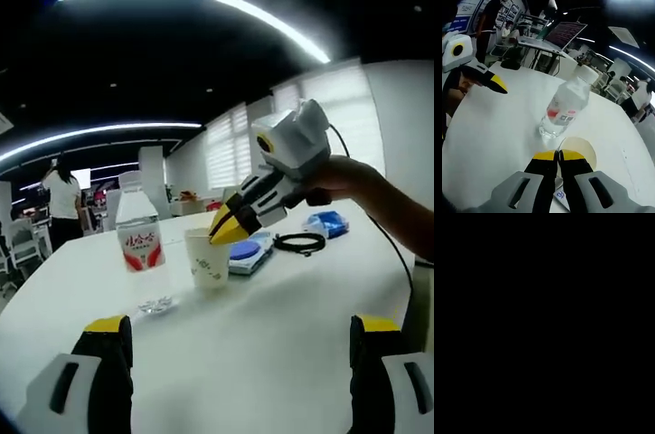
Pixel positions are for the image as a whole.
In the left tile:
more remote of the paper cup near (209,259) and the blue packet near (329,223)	blue packet
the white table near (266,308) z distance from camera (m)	0.219
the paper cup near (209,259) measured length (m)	0.092
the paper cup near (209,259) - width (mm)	56
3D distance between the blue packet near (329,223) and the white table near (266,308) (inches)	15.0
